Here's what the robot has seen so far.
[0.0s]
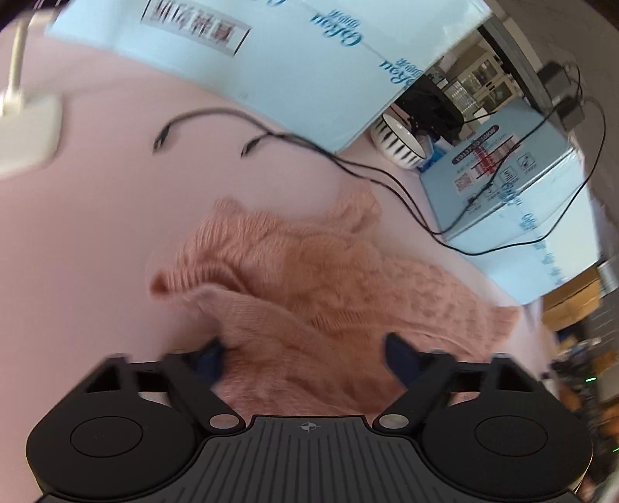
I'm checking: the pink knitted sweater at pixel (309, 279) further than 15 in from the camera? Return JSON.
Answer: {"result": false}
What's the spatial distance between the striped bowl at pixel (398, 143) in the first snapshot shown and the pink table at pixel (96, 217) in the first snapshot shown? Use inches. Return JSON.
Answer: {"result_in": 16.8}
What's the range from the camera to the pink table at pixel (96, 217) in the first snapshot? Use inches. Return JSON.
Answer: {"result_in": 5.3}
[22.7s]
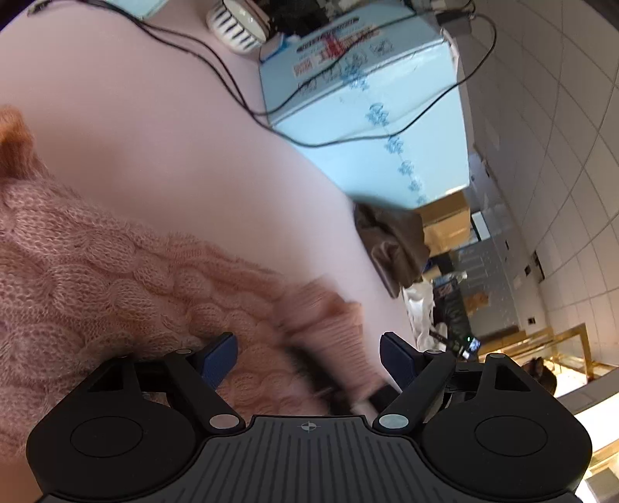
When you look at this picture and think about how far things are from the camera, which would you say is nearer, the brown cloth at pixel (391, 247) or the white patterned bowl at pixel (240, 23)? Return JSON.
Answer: {"result": "white patterned bowl"}
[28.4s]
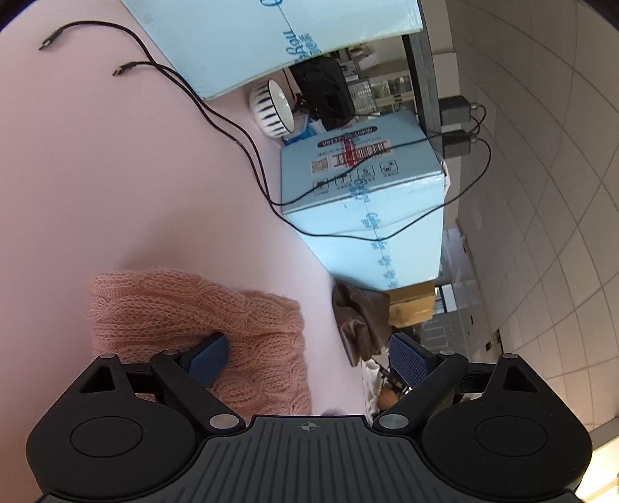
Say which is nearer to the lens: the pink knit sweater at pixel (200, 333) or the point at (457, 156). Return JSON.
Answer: {"result": "pink knit sweater at pixel (200, 333)"}
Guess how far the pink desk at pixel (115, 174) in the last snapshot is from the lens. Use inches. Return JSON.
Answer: {"result_in": 6.6}
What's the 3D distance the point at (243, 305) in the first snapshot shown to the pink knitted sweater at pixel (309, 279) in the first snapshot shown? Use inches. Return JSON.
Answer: {"result_in": 2.4}
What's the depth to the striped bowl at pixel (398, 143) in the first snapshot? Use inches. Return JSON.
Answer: {"result_in": 16.5}
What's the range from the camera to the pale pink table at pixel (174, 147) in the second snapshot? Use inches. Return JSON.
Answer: {"result_in": 7.8}
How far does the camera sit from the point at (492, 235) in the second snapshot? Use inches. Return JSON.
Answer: {"result_in": 175.8}
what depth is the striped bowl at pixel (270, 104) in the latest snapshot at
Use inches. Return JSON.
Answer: {"result_in": 16.0}
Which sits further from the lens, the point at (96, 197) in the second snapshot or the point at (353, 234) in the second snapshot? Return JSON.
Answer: {"result": "point at (353, 234) in the second snapshot"}
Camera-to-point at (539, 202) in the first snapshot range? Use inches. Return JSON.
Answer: {"result_in": 13.3}
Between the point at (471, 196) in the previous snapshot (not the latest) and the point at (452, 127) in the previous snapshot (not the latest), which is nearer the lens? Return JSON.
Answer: {"result": "point at (452, 127) in the previous snapshot (not the latest)"}
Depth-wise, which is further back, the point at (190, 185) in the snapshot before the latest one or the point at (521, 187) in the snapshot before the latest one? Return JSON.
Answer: {"result": "point at (521, 187) in the snapshot before the latest one"}
